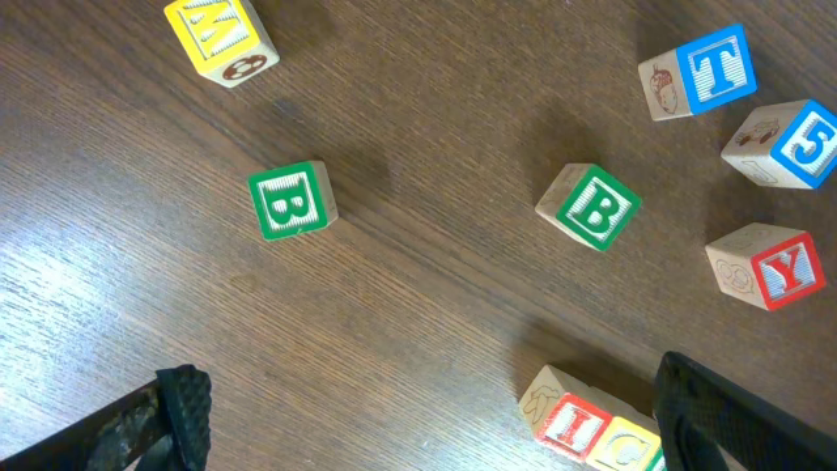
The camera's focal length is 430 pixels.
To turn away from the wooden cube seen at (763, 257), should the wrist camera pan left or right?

left

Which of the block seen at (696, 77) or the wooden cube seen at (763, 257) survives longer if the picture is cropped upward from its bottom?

the block

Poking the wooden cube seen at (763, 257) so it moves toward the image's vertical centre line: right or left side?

right

